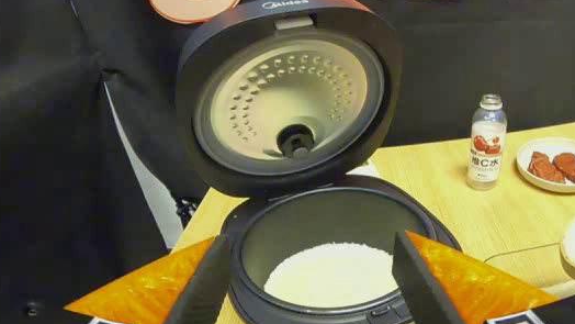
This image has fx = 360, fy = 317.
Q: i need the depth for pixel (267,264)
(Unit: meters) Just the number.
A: 0.413
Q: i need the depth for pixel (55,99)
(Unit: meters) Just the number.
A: 0.748
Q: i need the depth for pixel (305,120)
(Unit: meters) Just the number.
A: 0.389
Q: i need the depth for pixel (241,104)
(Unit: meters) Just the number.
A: 0.345
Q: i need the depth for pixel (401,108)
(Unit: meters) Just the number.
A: 0.804
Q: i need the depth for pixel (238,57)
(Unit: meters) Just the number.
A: 0.287
